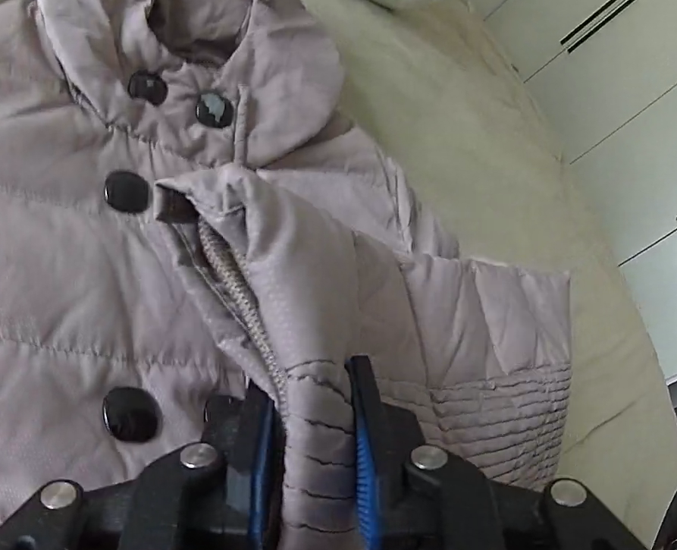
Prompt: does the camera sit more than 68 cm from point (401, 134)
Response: No

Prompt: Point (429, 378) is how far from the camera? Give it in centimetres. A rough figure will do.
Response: Its depth is about 16 cm.

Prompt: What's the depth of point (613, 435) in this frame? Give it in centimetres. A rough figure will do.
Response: About 51 cm.

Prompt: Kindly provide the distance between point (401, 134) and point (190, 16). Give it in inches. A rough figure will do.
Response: About 12 in apart.

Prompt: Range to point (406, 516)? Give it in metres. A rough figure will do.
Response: Close to 0.07 m.

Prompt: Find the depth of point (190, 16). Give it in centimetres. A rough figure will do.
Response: Estimated at 28 cm.

